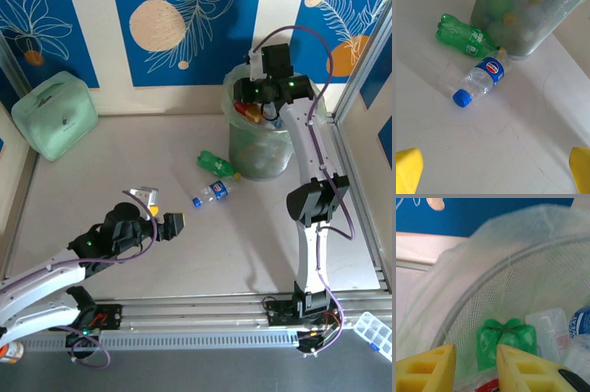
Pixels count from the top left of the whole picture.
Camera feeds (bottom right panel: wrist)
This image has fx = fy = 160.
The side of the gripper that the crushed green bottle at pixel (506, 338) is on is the right.
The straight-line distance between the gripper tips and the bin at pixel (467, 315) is 34 millimeters.
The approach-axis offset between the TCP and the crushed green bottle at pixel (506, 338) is 48 millimeters.
